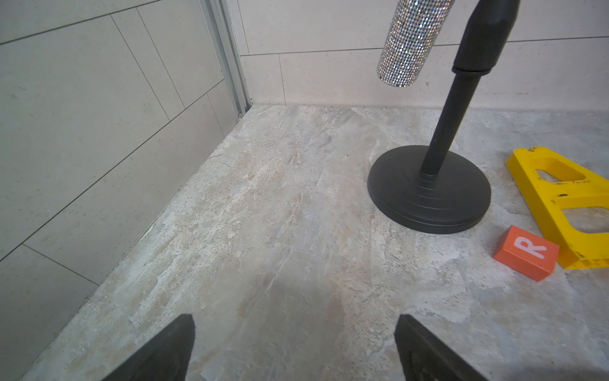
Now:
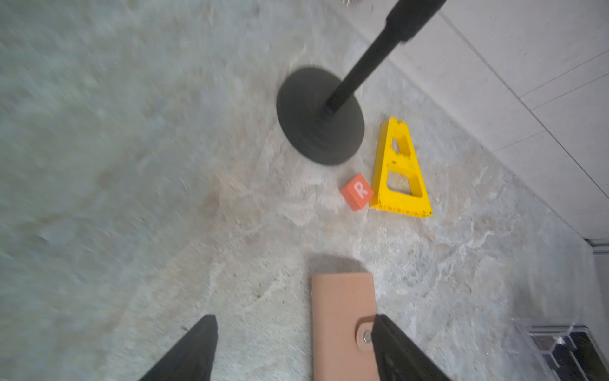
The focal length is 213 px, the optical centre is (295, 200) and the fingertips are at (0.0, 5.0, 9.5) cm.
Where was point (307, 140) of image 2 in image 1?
[417, 213]
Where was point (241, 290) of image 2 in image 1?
out of view
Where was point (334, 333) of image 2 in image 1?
out of view
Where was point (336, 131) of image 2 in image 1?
[448, 192]
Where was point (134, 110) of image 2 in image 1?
[259, 243]
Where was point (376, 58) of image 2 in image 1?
[460, 107]
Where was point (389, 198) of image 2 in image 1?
[596, 246]
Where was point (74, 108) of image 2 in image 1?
[222, 256]
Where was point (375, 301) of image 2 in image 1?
out of view
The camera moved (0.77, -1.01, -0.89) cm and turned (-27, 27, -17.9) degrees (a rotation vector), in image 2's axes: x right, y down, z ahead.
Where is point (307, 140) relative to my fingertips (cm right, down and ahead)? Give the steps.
Match in image 1: (417, 213)
Lens distortion: small
Without the rotation = (417, 213) rotated by (27, -27, 17.9) degrees = (315, 133)
Parallax in x = 315 - 307 = 8 px, too small to triangulate
Depth ≈ 23.1 cm
Right of the camera ≈ 1.3 cm
Down from the camera ≈ -6.1 cm
From the fingertips = (right, down, depth) - fingertips = (1.3, -6.1, 23.1) - (0.0, 5.0, 9.5) = (1.3, -11.1, 13.6) cm
Between the fingers? no
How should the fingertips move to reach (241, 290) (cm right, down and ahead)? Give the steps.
Match in image 1: out of view, so can't triangulate
Depth ≈ 17.6 cm
Right of the camera ≈ -4.4 cm
Down from the camera ≈ 7.0 cm
From the fingertips = (right, down, depth) - fingertips = (-4.4, 7.0, 17.6) - (0.0, 5.0, 9.5) = (-4.4, 2.0, 8.1) cm
Between the fingers? no
